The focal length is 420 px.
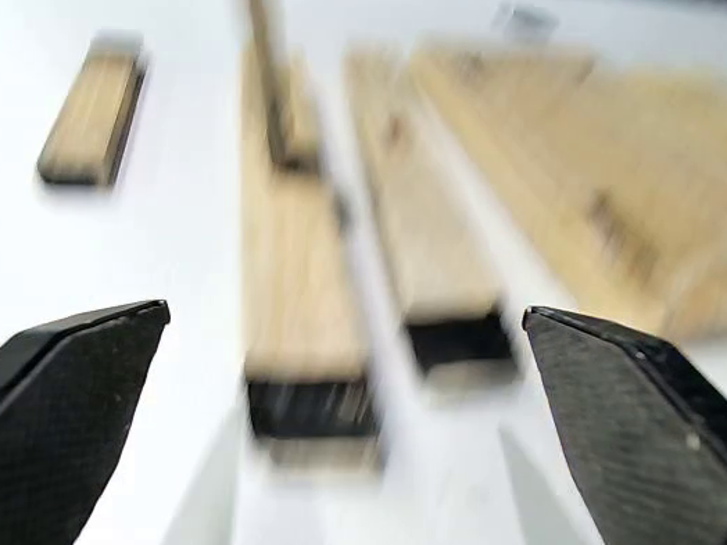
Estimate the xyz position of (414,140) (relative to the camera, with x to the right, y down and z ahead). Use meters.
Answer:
(0.026, -0.067, 0.220)

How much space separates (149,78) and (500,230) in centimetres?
21.5

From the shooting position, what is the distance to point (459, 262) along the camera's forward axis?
16.0 cm

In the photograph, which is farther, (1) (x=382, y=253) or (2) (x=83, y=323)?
(1) (x=382, y=253)

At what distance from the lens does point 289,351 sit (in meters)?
0.12

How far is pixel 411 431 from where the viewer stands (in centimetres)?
13.3

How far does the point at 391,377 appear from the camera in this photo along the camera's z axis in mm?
145

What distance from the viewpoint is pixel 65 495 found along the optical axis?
62mm

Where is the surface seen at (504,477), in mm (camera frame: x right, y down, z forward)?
(44, 64, 129)

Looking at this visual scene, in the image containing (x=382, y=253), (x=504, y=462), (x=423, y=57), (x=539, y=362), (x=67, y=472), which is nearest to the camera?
(x=67, y=472)

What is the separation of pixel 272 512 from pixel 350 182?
0.497 ft

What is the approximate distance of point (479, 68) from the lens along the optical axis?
0.952 ft

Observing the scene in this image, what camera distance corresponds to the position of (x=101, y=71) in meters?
0.22

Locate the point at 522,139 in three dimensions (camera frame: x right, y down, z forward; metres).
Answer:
(0.088, -0.073, 0.238)

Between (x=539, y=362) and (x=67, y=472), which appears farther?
(x=539, y=362)

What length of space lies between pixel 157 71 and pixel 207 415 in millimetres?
220

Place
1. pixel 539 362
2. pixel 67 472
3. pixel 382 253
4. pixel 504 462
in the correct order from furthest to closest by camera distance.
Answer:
pixel 382 253, pixel 504 462, pixel 539 362, pixel 67 472

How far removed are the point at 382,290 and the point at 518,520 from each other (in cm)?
9.0

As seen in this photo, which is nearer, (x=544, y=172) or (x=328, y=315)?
(x=328, y=315)

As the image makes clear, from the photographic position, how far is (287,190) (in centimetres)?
17.0

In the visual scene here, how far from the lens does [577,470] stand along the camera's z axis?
0.08 meters

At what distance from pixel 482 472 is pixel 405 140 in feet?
0.52
